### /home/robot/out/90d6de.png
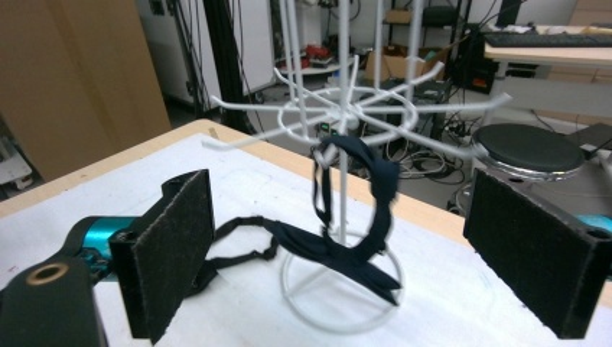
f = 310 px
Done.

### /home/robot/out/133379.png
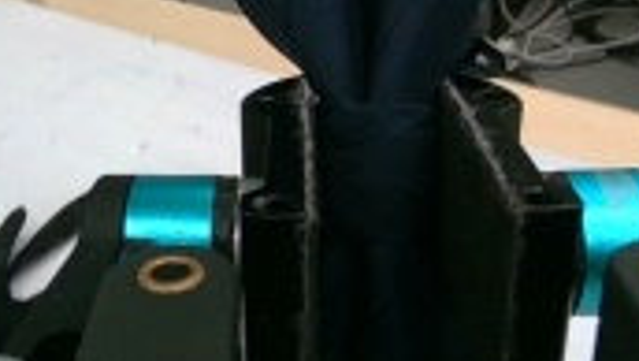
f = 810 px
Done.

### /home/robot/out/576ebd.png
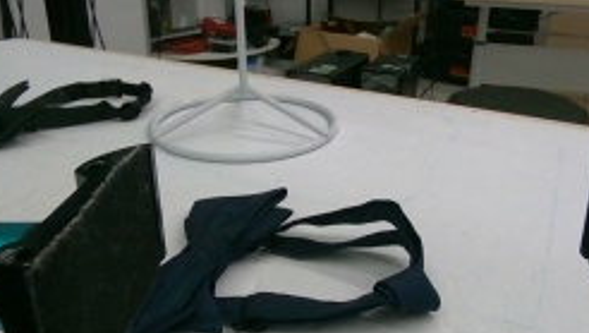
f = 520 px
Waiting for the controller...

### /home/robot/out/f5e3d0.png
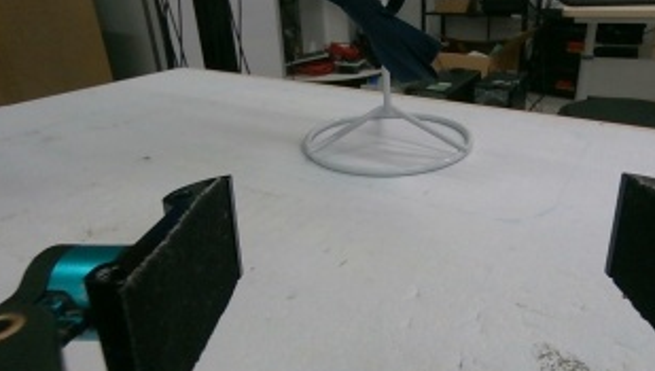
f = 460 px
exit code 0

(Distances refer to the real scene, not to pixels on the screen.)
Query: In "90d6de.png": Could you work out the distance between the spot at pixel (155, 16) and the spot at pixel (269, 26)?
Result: 0.89 meters
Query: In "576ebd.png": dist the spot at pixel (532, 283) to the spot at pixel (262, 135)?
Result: 0.21 meters
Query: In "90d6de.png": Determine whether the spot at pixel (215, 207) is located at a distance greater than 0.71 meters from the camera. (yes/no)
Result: No
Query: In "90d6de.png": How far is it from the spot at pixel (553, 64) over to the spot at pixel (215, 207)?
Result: 1.22 meters
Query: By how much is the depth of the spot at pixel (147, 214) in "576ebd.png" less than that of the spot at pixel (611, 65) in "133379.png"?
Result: 1.46 meters
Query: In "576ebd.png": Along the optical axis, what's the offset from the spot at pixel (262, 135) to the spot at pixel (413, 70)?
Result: 1.51 meters
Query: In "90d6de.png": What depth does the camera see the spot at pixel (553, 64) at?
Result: 1.06 meters
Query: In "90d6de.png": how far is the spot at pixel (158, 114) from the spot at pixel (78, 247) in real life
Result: 2.23 meters
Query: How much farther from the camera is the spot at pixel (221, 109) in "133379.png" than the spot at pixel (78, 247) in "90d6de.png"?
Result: 0.41 meters
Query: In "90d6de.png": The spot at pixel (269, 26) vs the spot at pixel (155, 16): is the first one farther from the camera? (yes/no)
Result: Yes
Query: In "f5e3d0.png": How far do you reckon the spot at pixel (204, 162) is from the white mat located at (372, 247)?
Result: 0.18 meters
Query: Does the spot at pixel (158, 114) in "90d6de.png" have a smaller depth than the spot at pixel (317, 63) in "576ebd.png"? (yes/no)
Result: No
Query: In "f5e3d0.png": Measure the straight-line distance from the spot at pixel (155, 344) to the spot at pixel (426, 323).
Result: 0.14 meters
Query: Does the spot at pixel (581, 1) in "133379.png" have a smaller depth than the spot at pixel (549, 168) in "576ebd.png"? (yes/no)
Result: No
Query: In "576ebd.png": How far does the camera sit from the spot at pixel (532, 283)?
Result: 0.21 meters
